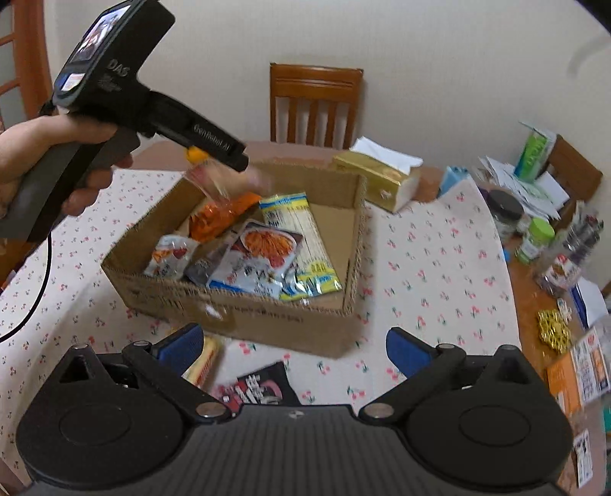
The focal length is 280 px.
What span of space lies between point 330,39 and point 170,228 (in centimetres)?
106.8

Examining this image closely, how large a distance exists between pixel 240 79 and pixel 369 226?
1.09 meters

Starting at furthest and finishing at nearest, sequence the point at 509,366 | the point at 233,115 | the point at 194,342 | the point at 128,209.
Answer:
the point at 233,115, the point at 128,209, the point at 194,342, the point at 509,366

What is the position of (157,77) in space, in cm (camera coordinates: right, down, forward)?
(-70.9, -94.7, 111.4)

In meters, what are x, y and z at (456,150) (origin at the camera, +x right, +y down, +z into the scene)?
(0.753, -0.521, 1.106)

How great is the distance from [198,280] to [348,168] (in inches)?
12.03

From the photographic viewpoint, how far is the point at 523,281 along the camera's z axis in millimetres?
347

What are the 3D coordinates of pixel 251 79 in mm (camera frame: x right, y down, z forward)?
(-199, -822, 1086)

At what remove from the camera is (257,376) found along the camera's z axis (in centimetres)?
24.3

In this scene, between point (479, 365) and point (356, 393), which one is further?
point (356, 393)

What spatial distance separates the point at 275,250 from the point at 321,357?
12.9 centimetres

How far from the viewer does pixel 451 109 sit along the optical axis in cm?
98.1

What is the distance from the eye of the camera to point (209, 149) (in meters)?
0.18

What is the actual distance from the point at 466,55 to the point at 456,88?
0.17 m

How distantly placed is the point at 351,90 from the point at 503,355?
1.19 m

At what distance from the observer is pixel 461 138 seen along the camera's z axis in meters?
1.06

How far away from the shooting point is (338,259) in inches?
13.81

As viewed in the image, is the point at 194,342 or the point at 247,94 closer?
the point at 194,342

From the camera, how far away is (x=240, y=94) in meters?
1.15

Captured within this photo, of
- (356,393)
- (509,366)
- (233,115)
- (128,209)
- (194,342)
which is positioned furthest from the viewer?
(233,115)

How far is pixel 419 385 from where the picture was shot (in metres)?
0.07

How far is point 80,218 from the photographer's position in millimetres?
428

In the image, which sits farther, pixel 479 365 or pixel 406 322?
pixel 406 322
